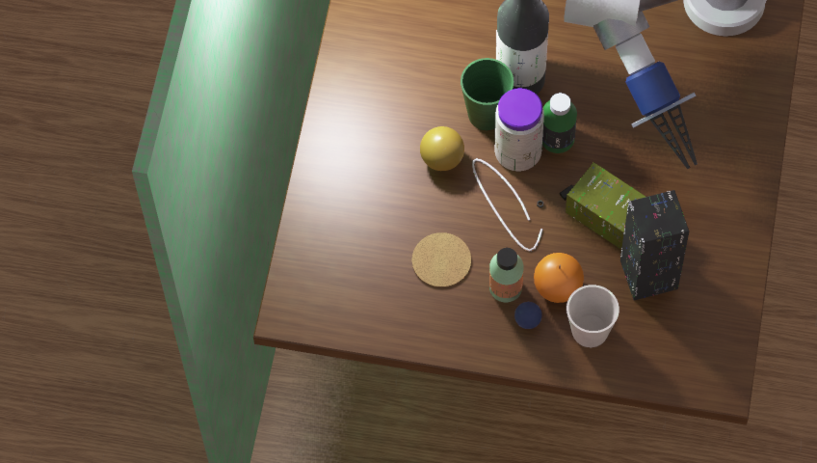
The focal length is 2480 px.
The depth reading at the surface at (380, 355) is 12 feet.
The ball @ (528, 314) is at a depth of 12 feet.
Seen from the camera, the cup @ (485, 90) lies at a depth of 12 feet.
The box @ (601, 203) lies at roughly 12 feet from the camera.
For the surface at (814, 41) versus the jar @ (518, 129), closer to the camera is the jar @ (518, 129).
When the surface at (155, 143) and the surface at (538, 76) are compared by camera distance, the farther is the surface at (538, 76).
